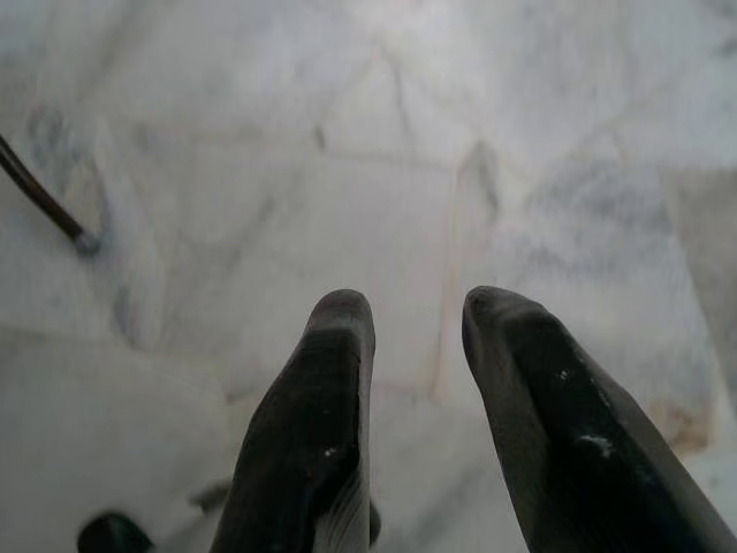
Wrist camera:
Based on this photo, what's the distance between pixel (442, 260) and pixel (96, 226)? Give it in metres. Leave out the unit. 0.511
Of pixel (252, 30) and pixel (448, 300), which has the smaller depth? pixel (448, 300)
How far does the camera sit from pixel (442, 260)? Give it in metres. Leave out the unit. 0.663
How far from the camera would you say pixel (424, 460) is? Give it in metres. Leave out the unit. 0.637
How far is pixel (96, 226) from where the picture was taken? Give it in metres. Leave out the unit. 0.681
I'd like the distance from the camera to pixel (522, 203). Give it in metres. Leave out the unit. 0.673
the depth at pixel (197, 429)? Give it in metres. Leave out the unit. 0.641
Please compute the straight-line distance between pixel (252, 30) and pixel (522, 203). Give it in metres. Leave out the unit. 0.521
